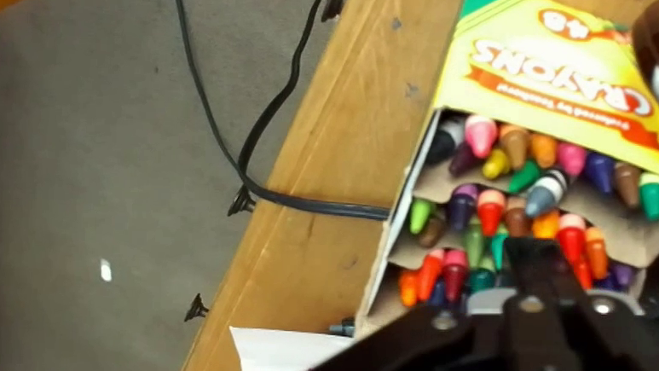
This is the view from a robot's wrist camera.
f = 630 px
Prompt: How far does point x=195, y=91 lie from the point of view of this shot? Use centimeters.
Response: 136.3 centimeters, roughly.

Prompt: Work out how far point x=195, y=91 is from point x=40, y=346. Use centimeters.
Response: It's about 150.8 centimeters.

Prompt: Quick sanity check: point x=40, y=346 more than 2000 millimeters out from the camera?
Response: yes

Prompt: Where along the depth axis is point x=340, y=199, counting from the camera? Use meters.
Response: Around 0.335 meters.

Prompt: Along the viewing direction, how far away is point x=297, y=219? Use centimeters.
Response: Estimated at 35.5 centimeters.

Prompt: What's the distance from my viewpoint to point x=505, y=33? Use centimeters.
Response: Roughly 20.3 centimeters.

